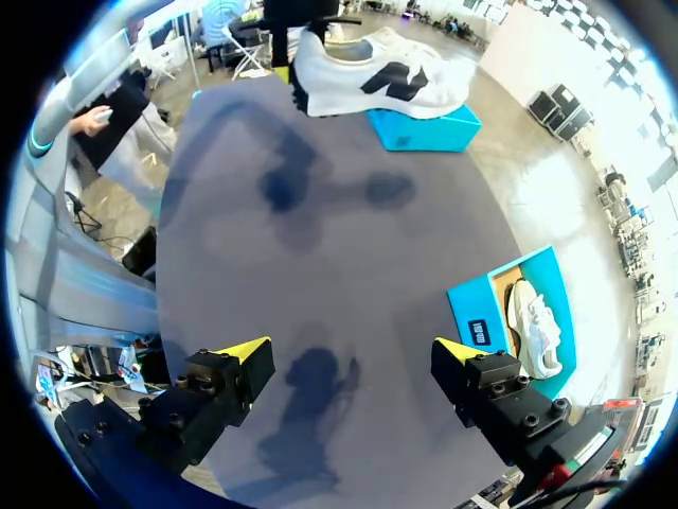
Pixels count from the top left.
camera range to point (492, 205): 58.8 centimeters
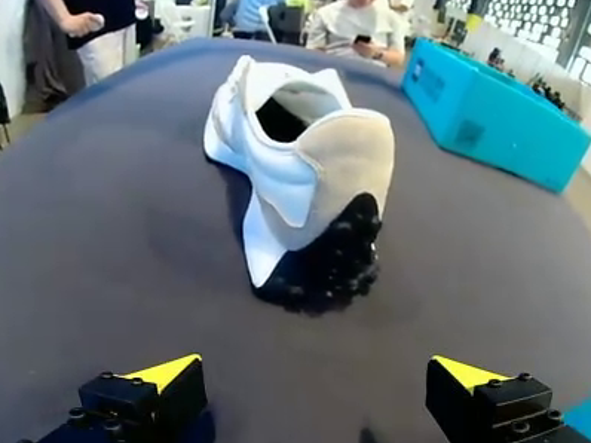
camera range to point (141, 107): 39.9 centimeters
